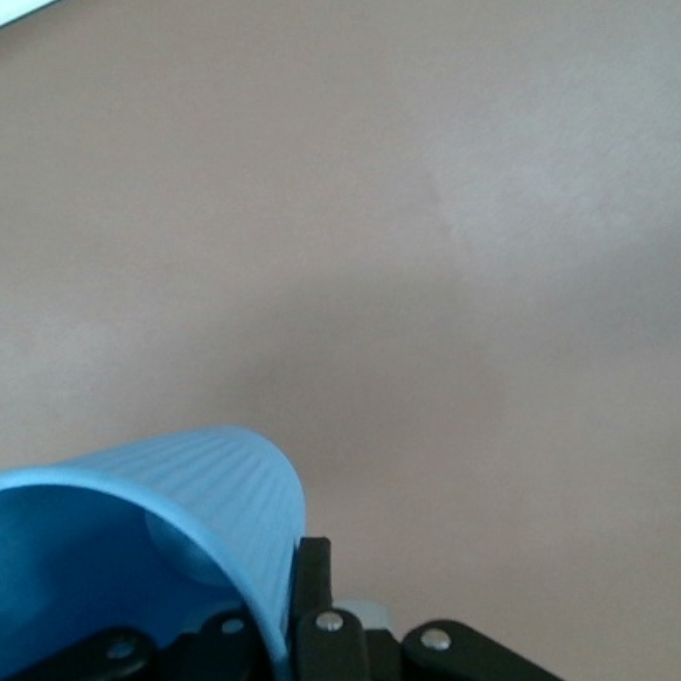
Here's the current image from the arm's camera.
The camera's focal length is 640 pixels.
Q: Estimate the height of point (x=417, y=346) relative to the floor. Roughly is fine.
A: Around 0 cm
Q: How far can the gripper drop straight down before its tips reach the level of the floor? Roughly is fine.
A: Around 28 cm
